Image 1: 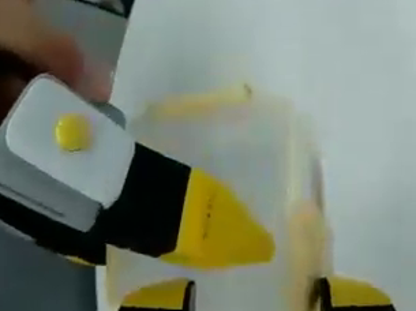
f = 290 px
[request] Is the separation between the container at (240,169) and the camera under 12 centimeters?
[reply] nope
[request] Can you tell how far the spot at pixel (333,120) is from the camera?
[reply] approx. 19 centimeters
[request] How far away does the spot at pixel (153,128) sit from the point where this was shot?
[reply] approx. 27 centimeters
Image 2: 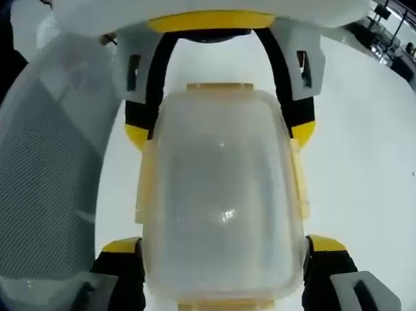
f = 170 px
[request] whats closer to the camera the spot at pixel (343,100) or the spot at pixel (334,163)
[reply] the spot at pixel (334,163)
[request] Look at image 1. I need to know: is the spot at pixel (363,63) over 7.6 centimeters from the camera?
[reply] yep
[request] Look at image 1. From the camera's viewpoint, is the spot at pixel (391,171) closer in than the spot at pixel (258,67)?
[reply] yep
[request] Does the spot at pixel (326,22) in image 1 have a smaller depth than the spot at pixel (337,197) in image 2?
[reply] nope
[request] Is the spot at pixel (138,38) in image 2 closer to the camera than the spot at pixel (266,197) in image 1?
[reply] yep
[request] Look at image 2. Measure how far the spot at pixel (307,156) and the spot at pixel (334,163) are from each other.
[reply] approx. 5 centimeters
